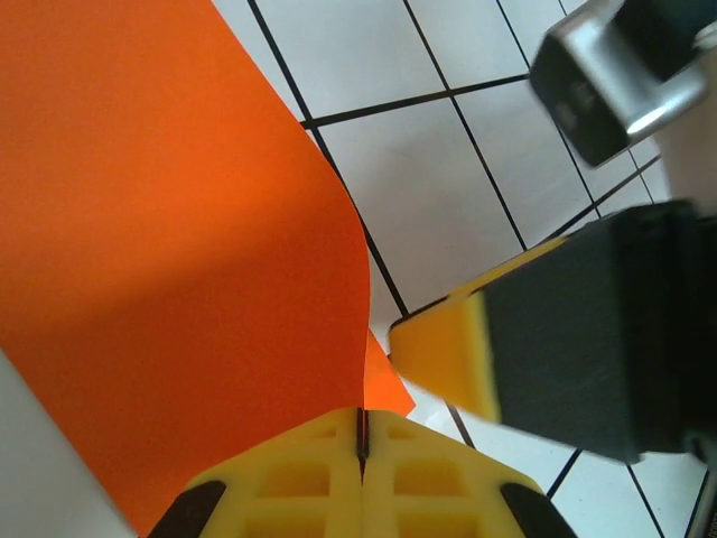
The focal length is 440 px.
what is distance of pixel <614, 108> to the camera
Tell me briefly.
Approximately 0.124 m.

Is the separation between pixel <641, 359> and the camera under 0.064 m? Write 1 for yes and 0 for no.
0

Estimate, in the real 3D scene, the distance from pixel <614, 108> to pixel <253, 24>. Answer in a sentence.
I get 0.139 m.

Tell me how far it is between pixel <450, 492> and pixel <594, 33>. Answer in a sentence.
I get 0.121 m.

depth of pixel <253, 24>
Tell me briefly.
0.179 m from the camera.

